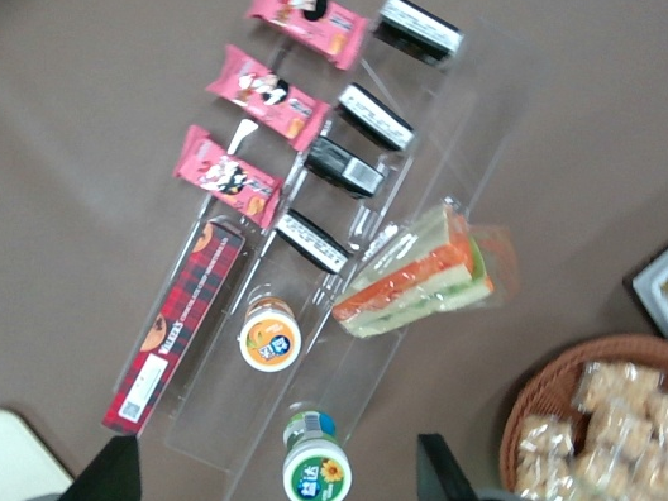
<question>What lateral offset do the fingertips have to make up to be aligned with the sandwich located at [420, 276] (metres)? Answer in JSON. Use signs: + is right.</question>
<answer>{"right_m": 0.091}</answer>
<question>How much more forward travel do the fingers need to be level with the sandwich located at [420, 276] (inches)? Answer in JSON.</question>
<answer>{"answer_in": 8.9}</answer>
